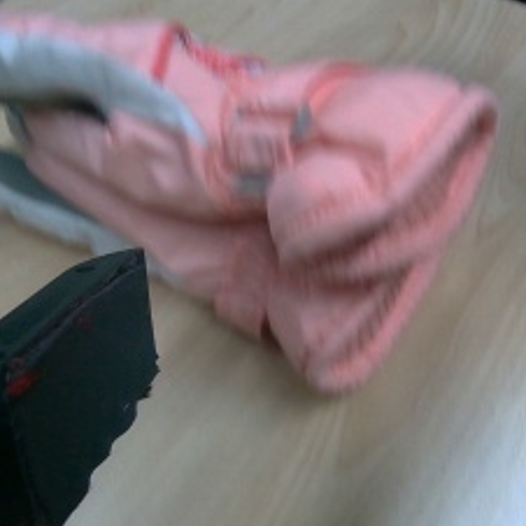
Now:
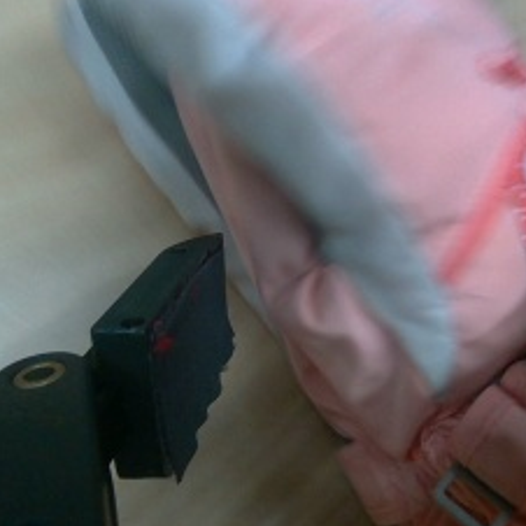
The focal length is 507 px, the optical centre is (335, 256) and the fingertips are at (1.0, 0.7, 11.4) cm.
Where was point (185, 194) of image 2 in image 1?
[61, 224]
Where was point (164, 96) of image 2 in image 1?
[20, 167]
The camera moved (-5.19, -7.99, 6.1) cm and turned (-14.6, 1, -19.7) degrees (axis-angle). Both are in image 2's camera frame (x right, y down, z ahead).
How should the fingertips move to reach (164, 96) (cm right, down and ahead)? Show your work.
Match in image 1: (20, 167)
Lens distortion: small
Without the rotation = (20, 167) rotated by (14.6, -1, 19.7) degrees = (49, -96)
Shift in y = -96 - 96 = -192 px
Pixels from centre = -96 - 256 = -352 px
Depth = (focal length × move down - pixels from centre × move ahead) / shift = (507 × (-7.99) - (-352) × 6.1) / (-192) = (-4050.93 - (-2147.2)) / (-192) = -1903.73 / (-192) = 9.9 cm
Right of the camera = (x - centre x) × depth / focal length = (164 - 335) × 9.9 / 507 = -3.3 cm
Down from the camera = (y - centre y) × depth / focal length = (96 - 256) × 9.9 / 507 = -3.1 cm
Offset = (right, down, depth) - fingertips = (-3.3, -3.1, 9.9) - (1.0, 0.7, 11.4) = (-4.3, -3.8, -1.5) cm
Between the fingers? no
